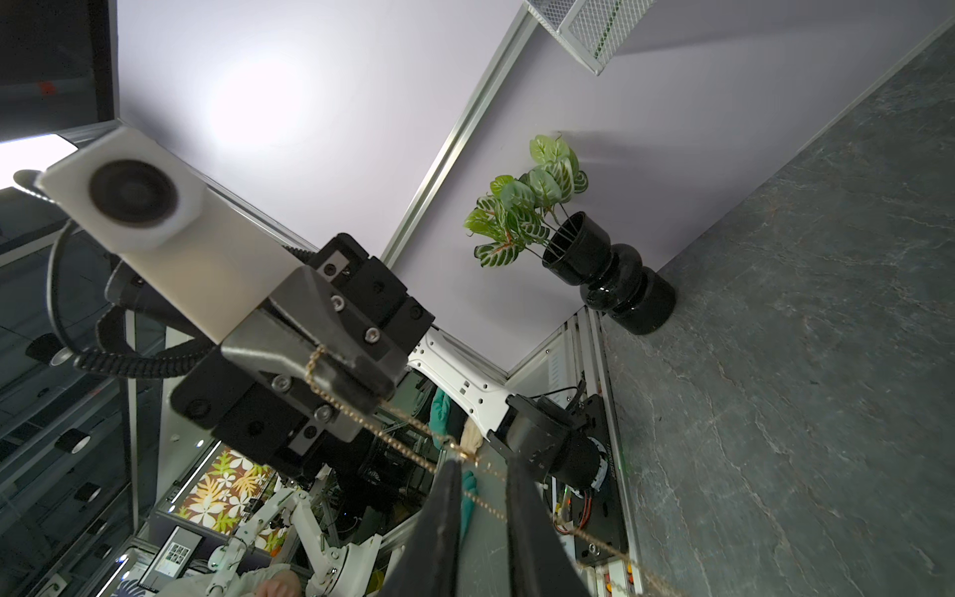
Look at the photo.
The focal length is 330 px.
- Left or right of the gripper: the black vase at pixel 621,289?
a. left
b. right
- b. right
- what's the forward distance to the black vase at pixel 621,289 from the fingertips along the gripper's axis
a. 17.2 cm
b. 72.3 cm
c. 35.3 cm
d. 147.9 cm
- c. 35.3 cm
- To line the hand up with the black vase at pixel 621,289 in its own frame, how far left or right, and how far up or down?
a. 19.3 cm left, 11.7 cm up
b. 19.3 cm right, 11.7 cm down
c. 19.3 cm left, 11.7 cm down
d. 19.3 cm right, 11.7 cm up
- b. 19.3 cm right, 11.7 cm down
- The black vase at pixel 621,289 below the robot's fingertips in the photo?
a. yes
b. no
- b. no
